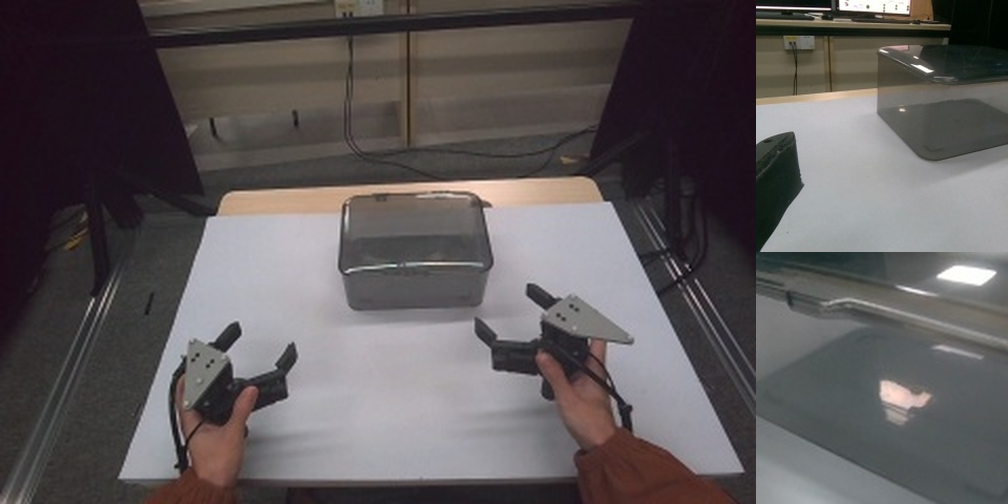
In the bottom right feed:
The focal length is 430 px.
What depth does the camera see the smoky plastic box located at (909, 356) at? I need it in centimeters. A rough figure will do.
about 19cm

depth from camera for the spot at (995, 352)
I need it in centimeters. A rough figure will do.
about 16cm

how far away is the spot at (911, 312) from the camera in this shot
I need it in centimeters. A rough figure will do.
about 18cm

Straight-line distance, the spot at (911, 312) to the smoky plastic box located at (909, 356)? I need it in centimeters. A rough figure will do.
about 2cm

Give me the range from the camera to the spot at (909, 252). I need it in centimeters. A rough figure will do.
about 26cm

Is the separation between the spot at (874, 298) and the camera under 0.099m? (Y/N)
N

